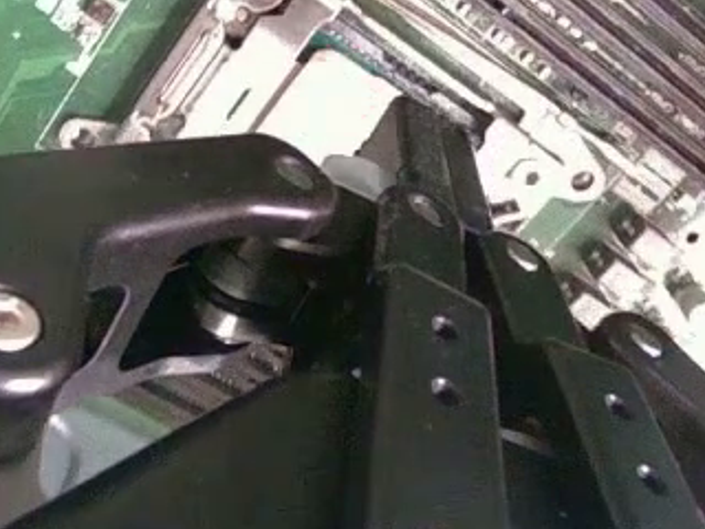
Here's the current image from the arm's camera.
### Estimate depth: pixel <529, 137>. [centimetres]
Maybe 18.8 centimetres.

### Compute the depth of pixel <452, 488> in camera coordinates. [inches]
Somewhere near 2.9 inches.

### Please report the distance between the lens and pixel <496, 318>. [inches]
That's 4.3 inches.

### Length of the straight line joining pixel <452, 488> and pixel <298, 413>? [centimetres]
I get 1.7 centimetres.

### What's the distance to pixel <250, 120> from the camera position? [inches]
It's 7.1 inches away.

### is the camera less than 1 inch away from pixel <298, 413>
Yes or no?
No

